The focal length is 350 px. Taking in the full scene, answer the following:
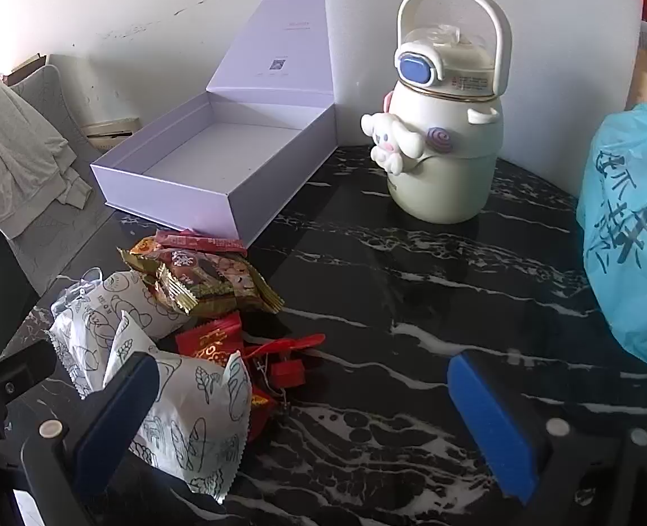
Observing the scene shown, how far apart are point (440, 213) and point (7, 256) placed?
1.03m

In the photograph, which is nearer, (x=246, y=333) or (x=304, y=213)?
(x=246, y=333)

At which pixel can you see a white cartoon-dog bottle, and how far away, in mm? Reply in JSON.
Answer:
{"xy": [442, 131], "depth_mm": 216}

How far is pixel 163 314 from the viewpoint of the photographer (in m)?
0.21

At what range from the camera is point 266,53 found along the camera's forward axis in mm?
431

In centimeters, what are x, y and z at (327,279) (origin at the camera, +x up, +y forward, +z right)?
(-1.2, 26.5, 0.3)

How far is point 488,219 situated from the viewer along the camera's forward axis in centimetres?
30.0

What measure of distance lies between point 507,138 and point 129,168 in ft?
1.51

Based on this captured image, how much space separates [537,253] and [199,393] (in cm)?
28.2

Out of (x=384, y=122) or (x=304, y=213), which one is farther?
(x=304, y=213)

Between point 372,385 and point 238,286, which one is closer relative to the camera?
point 372,385

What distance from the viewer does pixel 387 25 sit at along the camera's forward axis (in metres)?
0.30

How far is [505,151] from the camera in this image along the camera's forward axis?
1.188ft

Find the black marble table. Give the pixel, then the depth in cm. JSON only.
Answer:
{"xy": [419, 312], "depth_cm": 23.7}

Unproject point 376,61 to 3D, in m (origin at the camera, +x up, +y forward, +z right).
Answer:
(0.219, 0.331, 0.061)

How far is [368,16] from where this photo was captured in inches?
11.69

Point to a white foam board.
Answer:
(476,30)

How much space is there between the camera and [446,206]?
269mm

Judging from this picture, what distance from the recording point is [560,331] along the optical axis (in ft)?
0.69

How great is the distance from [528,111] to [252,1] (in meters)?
0.58
